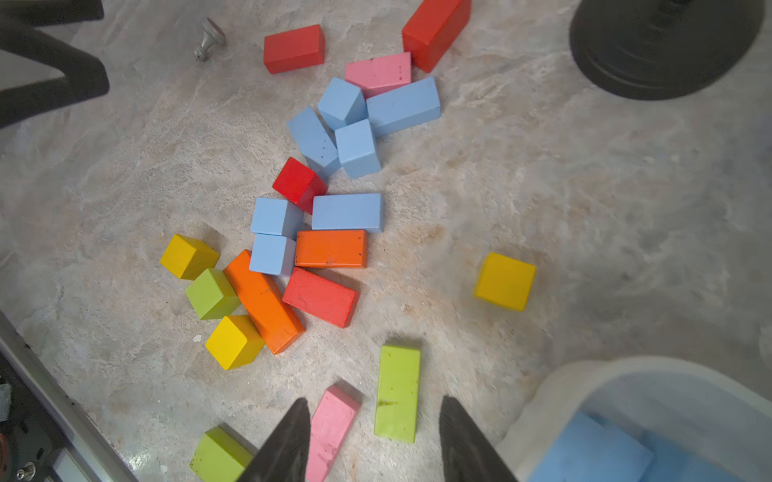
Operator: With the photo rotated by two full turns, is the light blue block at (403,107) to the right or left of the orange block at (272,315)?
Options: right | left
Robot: right
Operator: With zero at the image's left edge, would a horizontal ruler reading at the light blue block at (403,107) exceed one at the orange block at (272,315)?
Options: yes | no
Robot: yes
